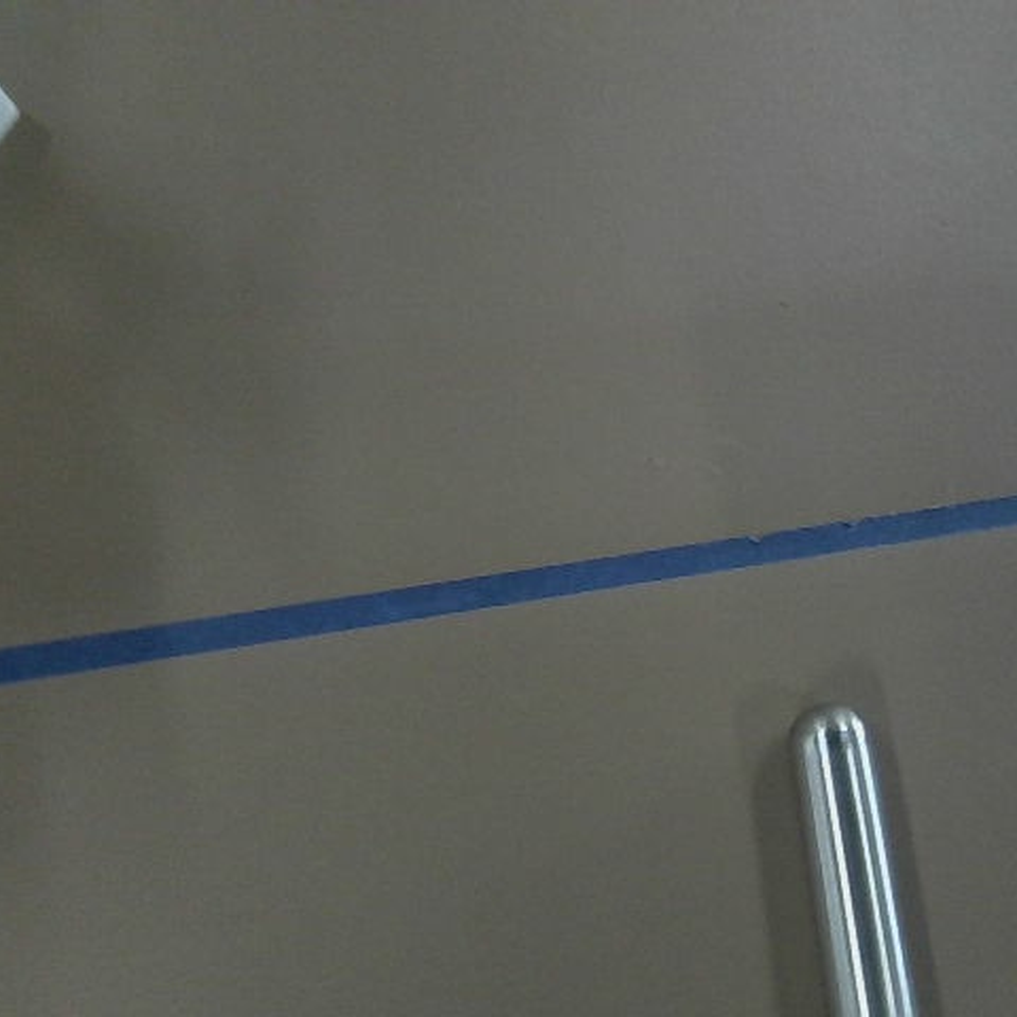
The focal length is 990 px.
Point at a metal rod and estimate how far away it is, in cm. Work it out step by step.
Location: (842, 810)
Endpoints: (812, 869), (887, 858)
Apparent span = √((887 − 812)² + (869 − 858)²) = 76 px
Actual span ≈ 2.2 cm
Distance = focal length × actual span / apparent span = 990 × 2.2 / 76 = 28.7 cm
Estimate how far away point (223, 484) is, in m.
0.291
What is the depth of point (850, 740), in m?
0.290
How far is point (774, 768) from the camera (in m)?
0.300
